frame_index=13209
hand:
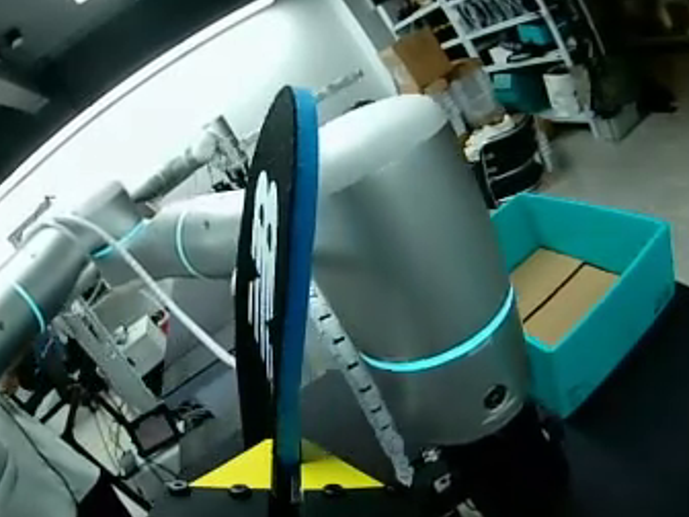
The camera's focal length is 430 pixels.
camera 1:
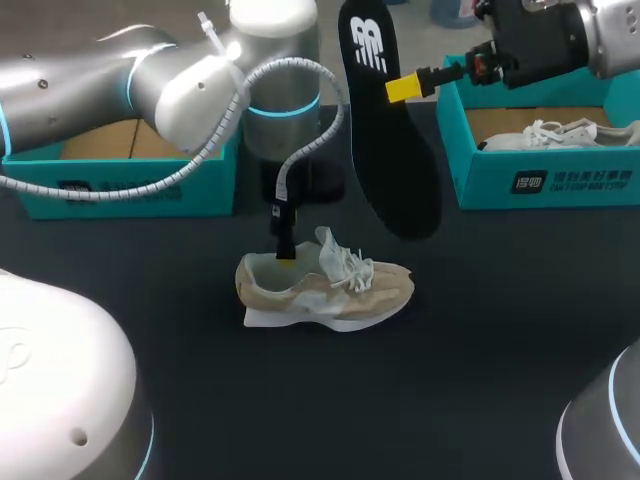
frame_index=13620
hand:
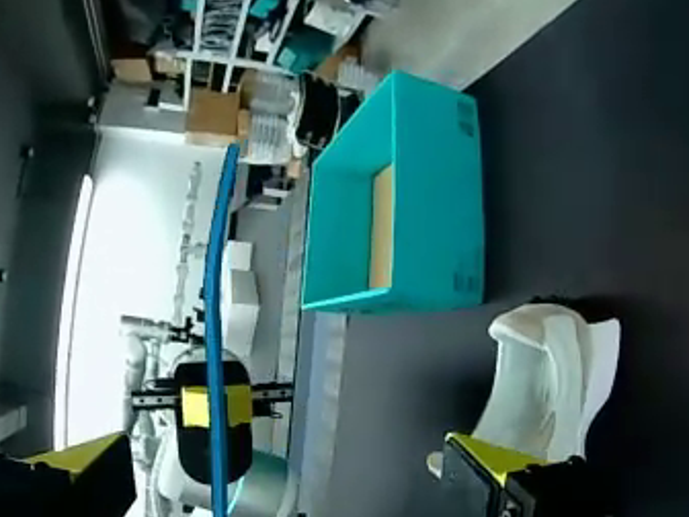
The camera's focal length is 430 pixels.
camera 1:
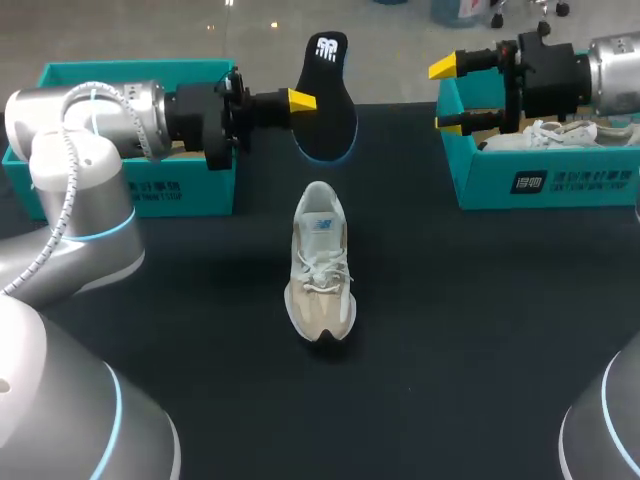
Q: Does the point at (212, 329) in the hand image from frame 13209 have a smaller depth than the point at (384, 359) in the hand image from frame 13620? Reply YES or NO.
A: NO.
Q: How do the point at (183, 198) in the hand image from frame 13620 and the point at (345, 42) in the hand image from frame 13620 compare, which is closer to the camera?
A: point at (345, 42) in the hand image from frame 13620
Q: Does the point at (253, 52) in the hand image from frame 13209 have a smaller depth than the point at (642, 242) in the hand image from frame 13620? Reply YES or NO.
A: NO.
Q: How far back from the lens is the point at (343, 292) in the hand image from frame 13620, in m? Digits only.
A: 0.85
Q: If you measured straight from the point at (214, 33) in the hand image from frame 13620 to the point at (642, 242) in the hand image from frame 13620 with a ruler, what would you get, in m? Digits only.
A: 3.89
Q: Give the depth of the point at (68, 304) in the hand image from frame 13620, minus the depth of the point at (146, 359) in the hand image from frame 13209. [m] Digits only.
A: 1.53
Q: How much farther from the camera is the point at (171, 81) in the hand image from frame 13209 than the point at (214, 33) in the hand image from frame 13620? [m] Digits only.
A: 0.80
